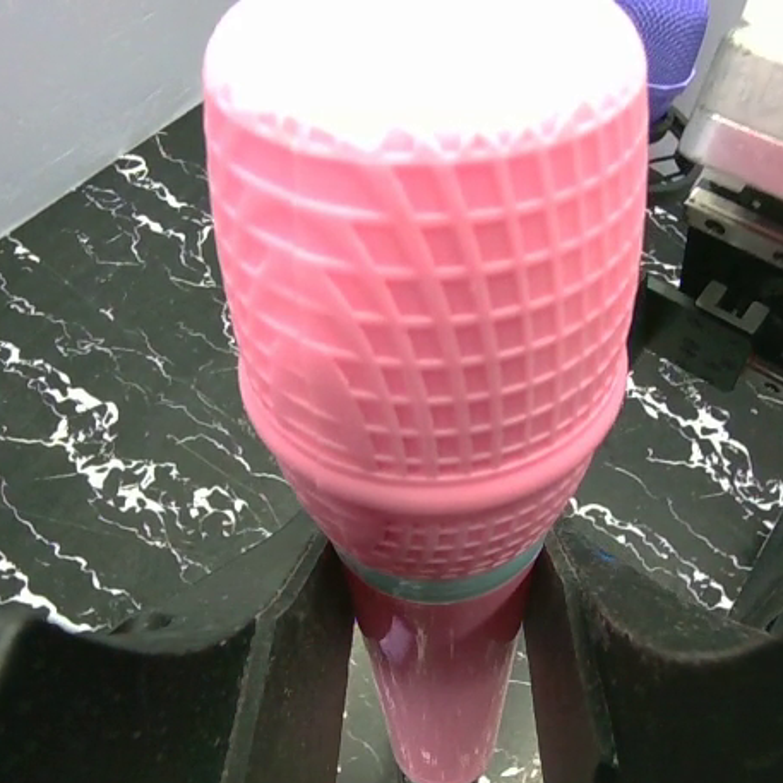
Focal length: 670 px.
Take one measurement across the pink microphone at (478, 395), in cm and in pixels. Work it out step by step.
Physical size ~ 4.3 cm
Endpoints: (242, 395), (622, 395)
Size in pixels = 622 - 242 = 380 px
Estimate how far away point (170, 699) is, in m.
0.05
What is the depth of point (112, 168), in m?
0.65
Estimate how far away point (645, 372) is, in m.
0.63
